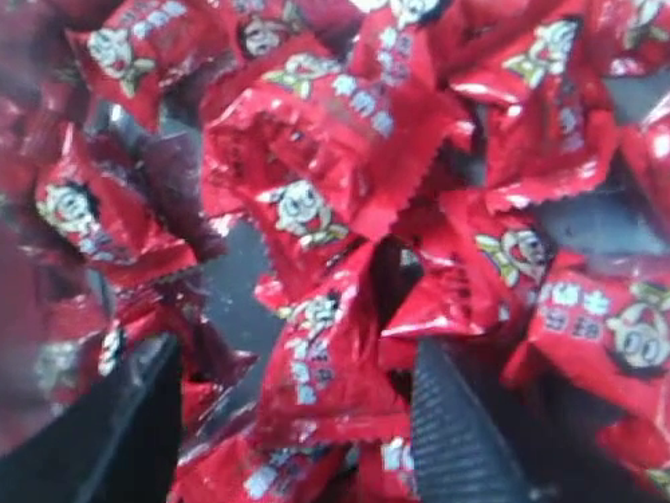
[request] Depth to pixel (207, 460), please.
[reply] About 14.2cm.
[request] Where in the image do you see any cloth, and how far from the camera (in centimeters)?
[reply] I don't see the cloth anywhere in the frame.
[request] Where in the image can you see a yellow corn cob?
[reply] I'd need a view that shows the yellow corn cob, and this one doesn't.
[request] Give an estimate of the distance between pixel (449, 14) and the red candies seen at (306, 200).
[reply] About 4.4cm.
